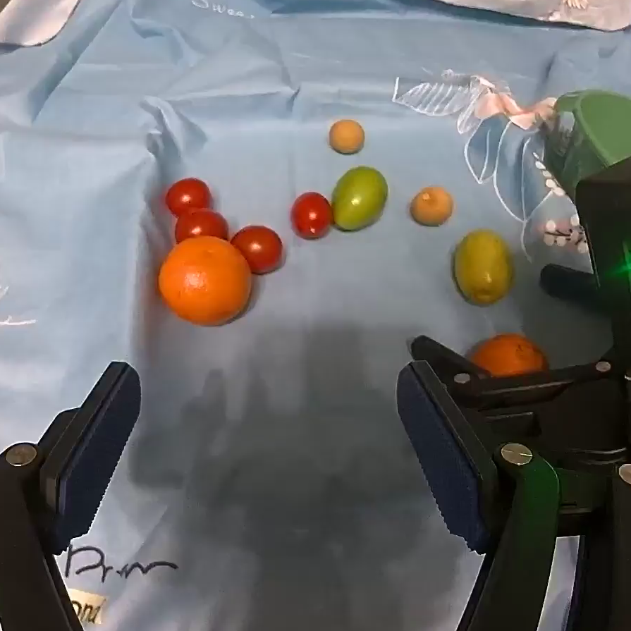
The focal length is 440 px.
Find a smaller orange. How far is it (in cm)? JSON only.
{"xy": [507, 353], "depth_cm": 17.5}
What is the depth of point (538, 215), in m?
0.256
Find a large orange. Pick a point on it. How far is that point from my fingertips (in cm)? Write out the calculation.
Where the fingertips would meet: pixel (272, 366), depth ≈ 13.1 cm
Large orange: pixel (206, 276), depth ≈ 20.3 cm
Ahead = object depth - fingertip depth = 20.3 - 13.1 = 7.2 cm
Right of the fingertips ≈ -3.1 cm
Down from the fingertips ≈ -2.4 cm
Distance = sqrt(ahead^2 + right^2 + down^2) = sqrt(7.2^2 + (-3.1)^2 + (-2.4)^2) = 8.2 cm
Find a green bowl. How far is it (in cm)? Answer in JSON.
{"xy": [613, 127], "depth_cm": 28.5}
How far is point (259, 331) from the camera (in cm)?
22.3
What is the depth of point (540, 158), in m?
0.274
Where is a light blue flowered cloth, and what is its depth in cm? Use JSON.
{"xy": [268, 538], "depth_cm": 15.1}
